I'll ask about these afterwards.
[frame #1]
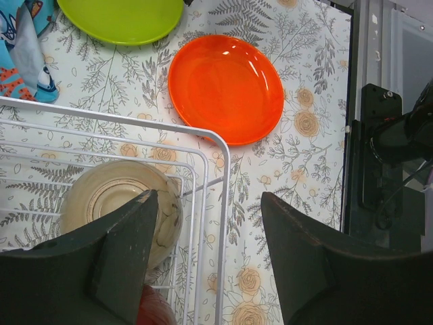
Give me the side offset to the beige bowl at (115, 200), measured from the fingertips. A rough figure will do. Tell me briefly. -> Roughly 74 mm to the left for the beige bowl at (115, 200).
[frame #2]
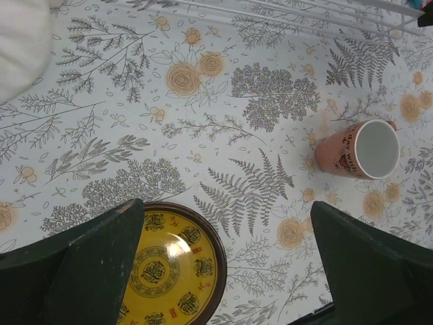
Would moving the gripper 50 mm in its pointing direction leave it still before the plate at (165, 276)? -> Nope
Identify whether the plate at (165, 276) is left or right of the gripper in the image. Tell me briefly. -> From what I can see, left.
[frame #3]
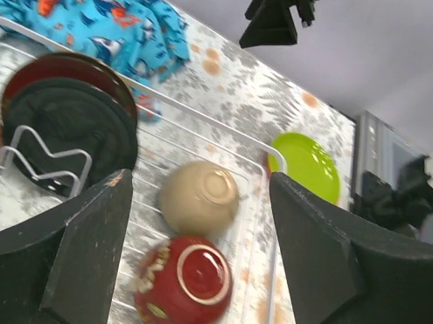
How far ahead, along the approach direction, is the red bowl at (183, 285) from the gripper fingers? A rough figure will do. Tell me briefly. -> I'd say 21 mm.
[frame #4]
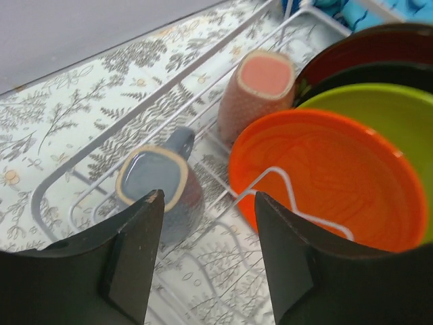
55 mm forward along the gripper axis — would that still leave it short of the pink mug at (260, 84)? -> Yep
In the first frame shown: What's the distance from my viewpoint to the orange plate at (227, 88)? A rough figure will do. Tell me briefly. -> Looks like 346 mm.
